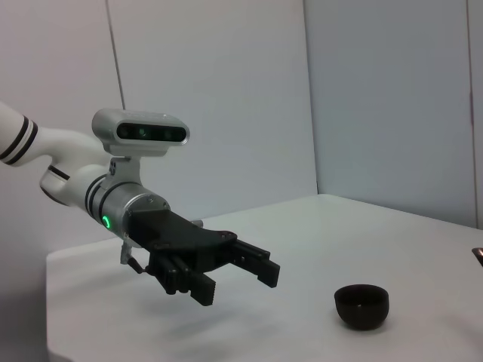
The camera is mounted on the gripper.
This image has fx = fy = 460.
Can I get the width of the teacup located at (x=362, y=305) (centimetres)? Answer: Around 4.9 cm across.
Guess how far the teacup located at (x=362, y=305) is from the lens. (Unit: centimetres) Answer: 46.0 cm, roughly.
